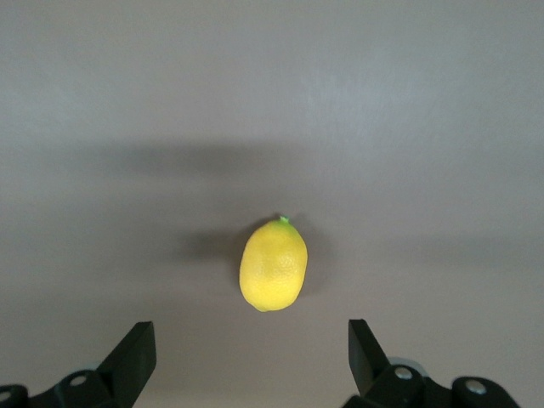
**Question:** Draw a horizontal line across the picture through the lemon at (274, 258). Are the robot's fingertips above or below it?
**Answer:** below

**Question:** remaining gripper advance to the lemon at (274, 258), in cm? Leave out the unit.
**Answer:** 11.5

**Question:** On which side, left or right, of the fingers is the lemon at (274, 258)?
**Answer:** right

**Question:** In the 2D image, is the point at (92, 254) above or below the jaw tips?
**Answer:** above

